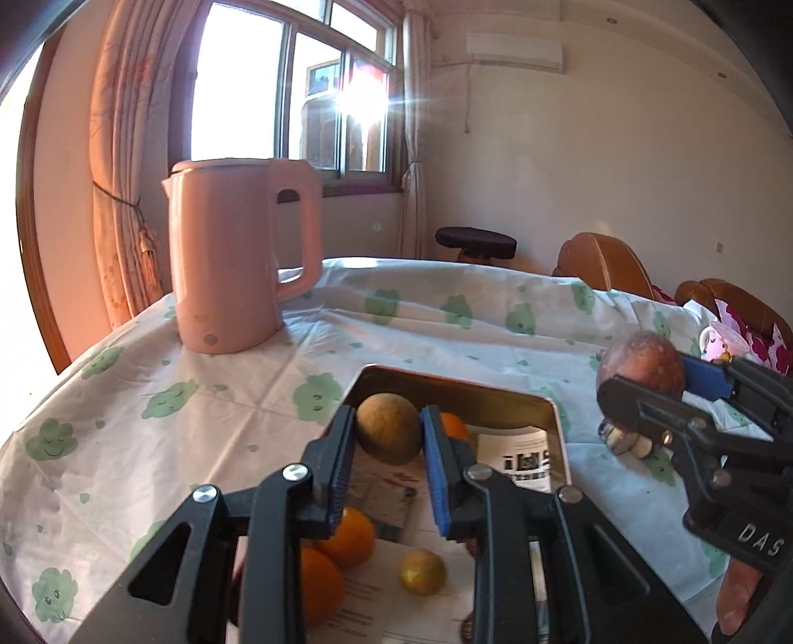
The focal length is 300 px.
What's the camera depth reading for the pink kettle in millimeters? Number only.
293
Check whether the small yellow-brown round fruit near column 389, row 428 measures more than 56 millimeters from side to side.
nope
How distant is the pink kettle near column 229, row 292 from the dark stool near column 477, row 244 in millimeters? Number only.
1876
